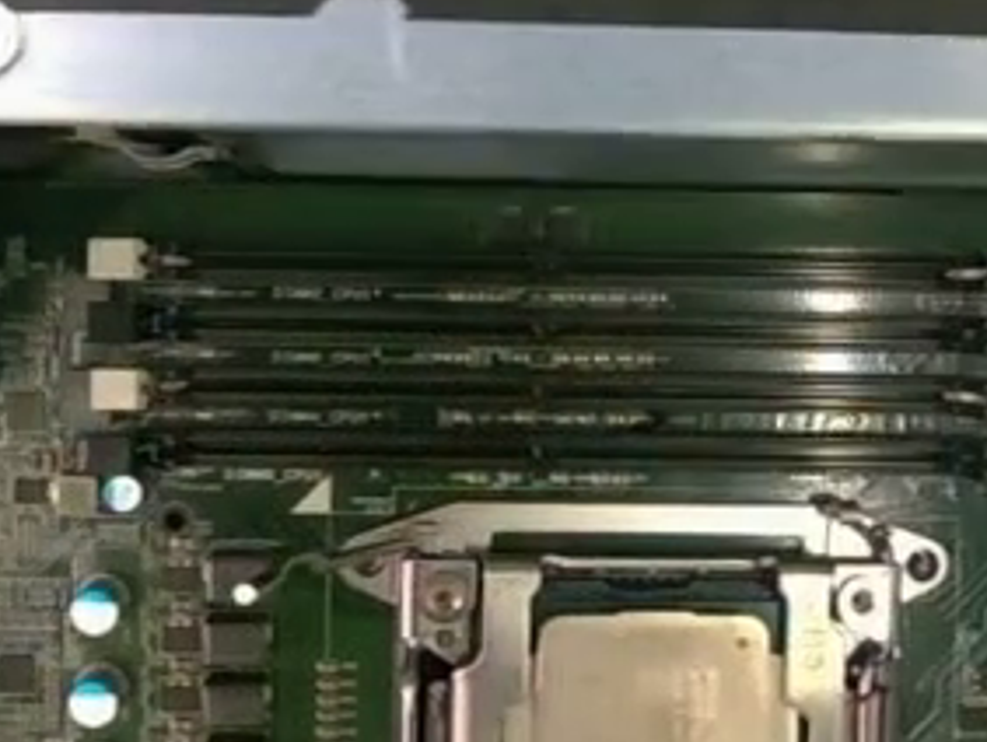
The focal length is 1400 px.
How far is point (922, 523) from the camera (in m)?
0.23
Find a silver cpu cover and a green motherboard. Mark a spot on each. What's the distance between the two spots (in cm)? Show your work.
Silver cpu cover: pixel (659, 677), depth ≈ 22.6 cm
Green motherboard: pixel (71, 439), depth ≈ 23.1 cm
Gap in the image plane ≈ 10.4 cm
Depth gap = 23.1 - 22.6 = 0.5 cm
Straight-line distance = √(gap in the image plane² + depth gap²) = √(10.4² + 0.5²) = 10.4 cm
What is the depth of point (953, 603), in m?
0.23
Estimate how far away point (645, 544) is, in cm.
23.1
